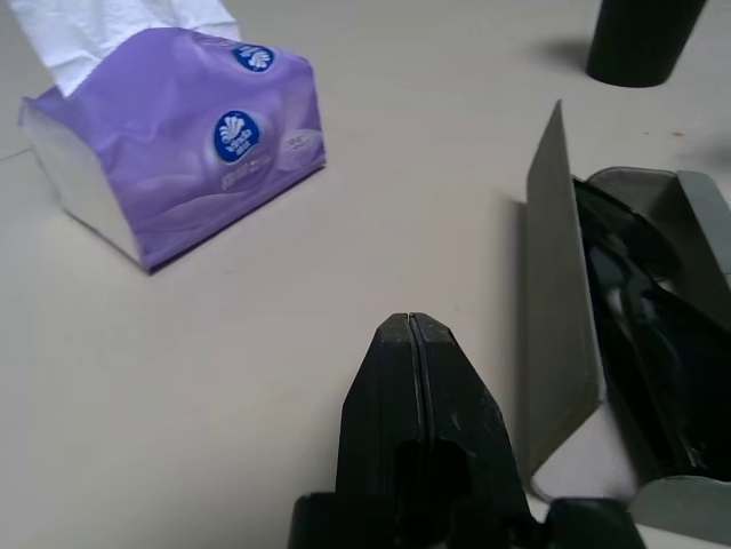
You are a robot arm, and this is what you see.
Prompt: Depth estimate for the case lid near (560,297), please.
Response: About 0.121 m.

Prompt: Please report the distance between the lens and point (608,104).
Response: About 0.313 m.

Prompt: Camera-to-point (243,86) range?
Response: About 0.207 m.

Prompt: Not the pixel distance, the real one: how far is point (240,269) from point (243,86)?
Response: About 0.085 m.

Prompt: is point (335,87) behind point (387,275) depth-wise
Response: Yes.

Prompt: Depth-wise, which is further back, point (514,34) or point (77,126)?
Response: Point (514,34).

